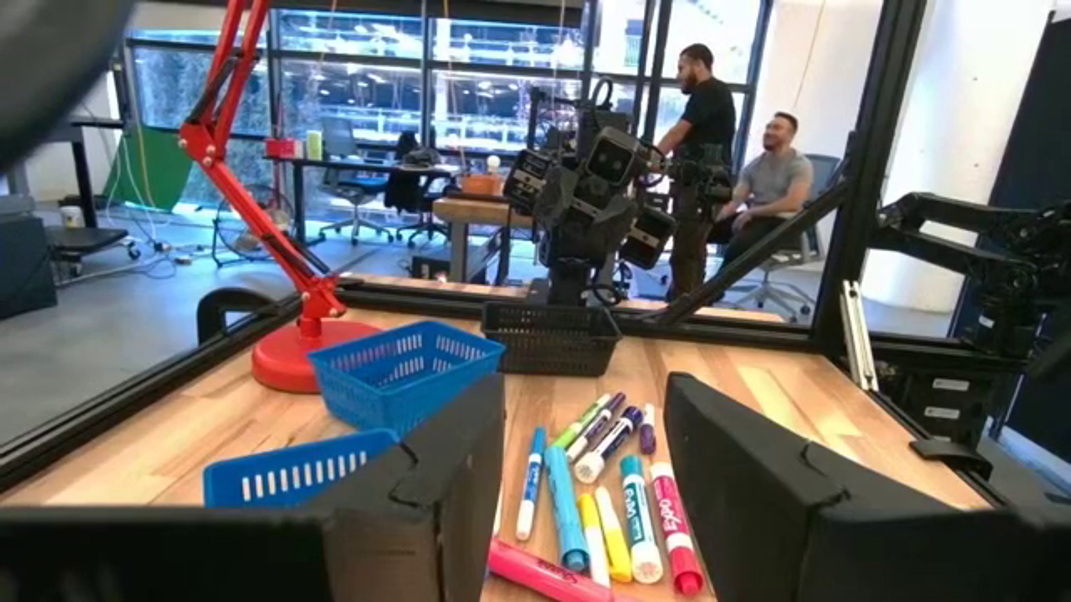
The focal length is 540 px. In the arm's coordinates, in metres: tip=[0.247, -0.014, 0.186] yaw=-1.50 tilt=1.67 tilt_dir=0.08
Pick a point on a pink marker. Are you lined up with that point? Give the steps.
Pink marker: pixel (514, 566)
Spot straight below the gripper: below the image
Gap right in the image ≈ -0.017 m
Gap up in the image ≈ 0.165 m
Image right, in the arm's axes = (cos(yaw), sin(yaw)) = (cos(-1.50), sin(-1.50)) = (0.071, -0.997)
Image up, in the arm's axes = (-sin(yaw), cos(yaw)) = (0.997, 0.071)
Move = gap right · image right + gap up · image up = -0.017 · (0.071, -0.997) + 0.165 · (0.997, 0.071) = (0.163, 0.029) m
New position = tip + move = (0.247, -0.014) + (0.163, 0.029) = (0.410, 0.015) m
Distance to move = √(0.163² + 0.029²) = 0.166 m
Lined up (within 0.02 m)? 0.166 ≥ 0.02, so no
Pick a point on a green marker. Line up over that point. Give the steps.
Green marker: pixel (566, 437)
Spot straight below the gripper: below the image
Gap right in the image ≈ 0.019 m
Gap up in the image ≈ 0.325 m
Image right, in the arm's axes = (cos(yaw), sin(yaw)) = (cos(-1.50), sin(-1.50)) = (0.071, -0.997)
Image up, in the arm's axes = (-sin(yaw), cos(yaw)) = (0.997, 0.071)
Move = gap right · image right + gap up · image up = 0.019 · (0.071, -0.997) + 0.325 · (0.997, 0.071) = (0.325, 0.004) m
New position = tip + move = (0.247, -0.014) + (0.325, 0.004) = (0.572, -0.010) m
Distance to move = √(0.325² + 0.004²) = 0.325 m
Lined up to begin with (within 0.02 m)? 0.325 ≥ 0.02, so no
